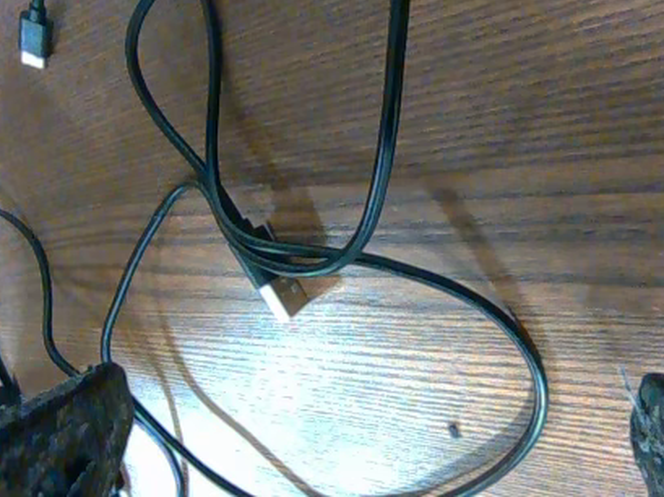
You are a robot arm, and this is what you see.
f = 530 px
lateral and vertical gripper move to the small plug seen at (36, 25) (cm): 13.4 to the left, 5.0 up
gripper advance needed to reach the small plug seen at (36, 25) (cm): 13.6
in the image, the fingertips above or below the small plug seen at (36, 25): below
